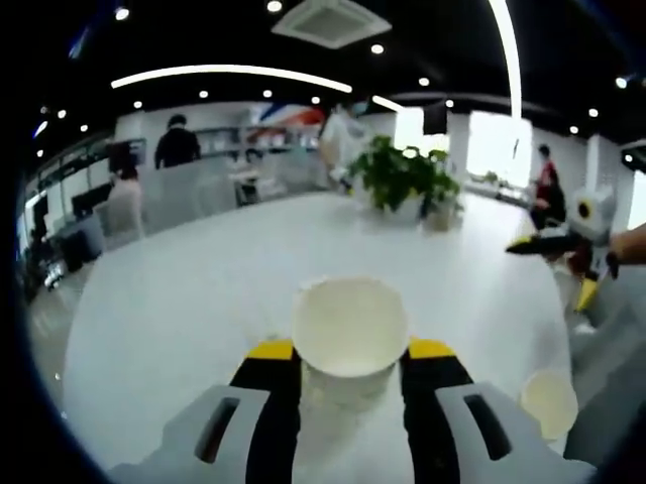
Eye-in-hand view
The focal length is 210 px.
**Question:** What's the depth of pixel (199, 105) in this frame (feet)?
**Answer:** 10.1

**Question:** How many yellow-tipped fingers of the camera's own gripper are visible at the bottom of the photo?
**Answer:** There are two yellow-tipped fingers, one on each side of the cup.

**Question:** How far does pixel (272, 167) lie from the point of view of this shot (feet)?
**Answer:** 7.8

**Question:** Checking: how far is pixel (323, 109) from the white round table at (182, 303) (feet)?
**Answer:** 20.9

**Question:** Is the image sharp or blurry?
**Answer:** Somewhat blurry

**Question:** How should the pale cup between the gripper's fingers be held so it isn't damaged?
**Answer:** Grip it gently from both sides, using just enough force to keep it from slipping without crushing it.

